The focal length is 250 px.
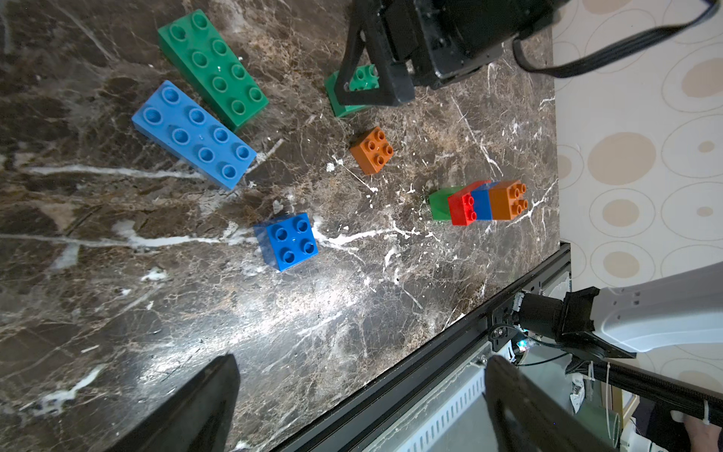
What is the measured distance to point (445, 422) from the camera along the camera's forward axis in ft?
1.16

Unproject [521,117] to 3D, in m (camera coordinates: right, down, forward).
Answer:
(0.311, -0.193, 0.480)

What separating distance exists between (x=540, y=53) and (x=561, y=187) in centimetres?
30.7

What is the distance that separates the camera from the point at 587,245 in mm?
627

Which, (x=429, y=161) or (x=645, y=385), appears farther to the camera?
(x=645, y=385)

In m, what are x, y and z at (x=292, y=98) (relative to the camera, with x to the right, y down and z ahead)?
(-0.058, -0.104, 0.220)

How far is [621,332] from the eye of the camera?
0.32 metres

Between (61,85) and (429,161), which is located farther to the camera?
(429,161)

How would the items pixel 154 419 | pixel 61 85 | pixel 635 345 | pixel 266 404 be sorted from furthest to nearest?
pixel 635 345 > pixel 266 404 > pixel 61 85 > pixel 154 419

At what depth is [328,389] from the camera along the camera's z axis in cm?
24.9

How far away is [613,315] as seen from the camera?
1.075 ft

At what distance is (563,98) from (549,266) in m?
0.38

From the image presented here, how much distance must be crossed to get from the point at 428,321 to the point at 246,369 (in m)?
0.23

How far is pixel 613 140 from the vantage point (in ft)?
1.83

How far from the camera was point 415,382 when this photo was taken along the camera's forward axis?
1.048ft

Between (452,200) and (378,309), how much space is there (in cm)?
14.1

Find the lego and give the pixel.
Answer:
(288, 241)

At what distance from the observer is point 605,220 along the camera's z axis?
1.945 ft
